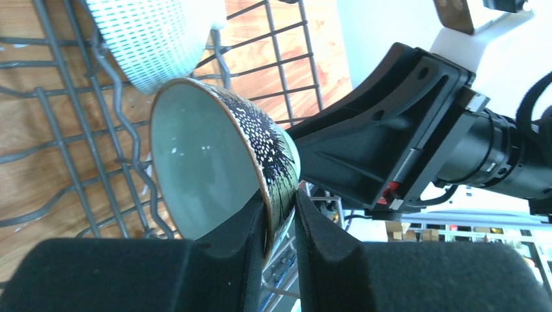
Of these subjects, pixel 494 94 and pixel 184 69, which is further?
pixel 494 94

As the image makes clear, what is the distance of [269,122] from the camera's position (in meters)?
0.141

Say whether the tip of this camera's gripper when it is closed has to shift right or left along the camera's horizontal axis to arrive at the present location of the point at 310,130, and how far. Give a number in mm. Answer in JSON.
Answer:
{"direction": "right", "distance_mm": 22}

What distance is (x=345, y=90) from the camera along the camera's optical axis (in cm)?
62.7

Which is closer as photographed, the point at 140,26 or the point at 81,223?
the point at 140,26

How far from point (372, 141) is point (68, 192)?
19.3 centimetres

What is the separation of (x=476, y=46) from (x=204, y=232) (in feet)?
0.670

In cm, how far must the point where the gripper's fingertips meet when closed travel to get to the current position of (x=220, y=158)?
5.7

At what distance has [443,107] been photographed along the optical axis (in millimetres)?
159

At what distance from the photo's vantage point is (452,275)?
0.032m

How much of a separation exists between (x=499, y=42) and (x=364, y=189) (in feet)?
0.379

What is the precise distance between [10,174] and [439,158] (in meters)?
0.245

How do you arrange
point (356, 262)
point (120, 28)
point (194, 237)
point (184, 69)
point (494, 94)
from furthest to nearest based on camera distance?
point (494, 94), point (194, 237), point (184, 69), point (120, 28), point (356, 262)

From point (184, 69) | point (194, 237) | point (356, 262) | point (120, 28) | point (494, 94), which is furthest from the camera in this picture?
point (494, 94)

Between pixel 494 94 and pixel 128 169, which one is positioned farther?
pixel 494 94

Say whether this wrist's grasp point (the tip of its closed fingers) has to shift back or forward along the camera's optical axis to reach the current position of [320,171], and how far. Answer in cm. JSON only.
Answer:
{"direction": "forward", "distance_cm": 4.6}

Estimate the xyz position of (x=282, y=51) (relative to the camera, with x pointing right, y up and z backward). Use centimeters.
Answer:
(0.2, 15.4, -40.2)

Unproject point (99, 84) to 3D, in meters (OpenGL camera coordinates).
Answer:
(-0.123, 0.050, -0.189)

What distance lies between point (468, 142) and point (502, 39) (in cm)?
6.1

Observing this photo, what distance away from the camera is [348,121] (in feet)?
0.587

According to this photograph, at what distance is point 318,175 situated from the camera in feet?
0.649

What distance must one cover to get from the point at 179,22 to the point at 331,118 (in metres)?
0.113

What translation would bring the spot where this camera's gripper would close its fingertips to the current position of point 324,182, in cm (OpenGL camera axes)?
(3.1, 0.2, -4.9)

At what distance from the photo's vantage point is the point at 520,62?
0.539 metres

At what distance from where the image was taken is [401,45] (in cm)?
18.5

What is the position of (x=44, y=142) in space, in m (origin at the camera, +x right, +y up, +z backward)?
(-0.140, 0.010, -0.164)

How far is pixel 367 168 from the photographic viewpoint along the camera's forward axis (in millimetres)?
187
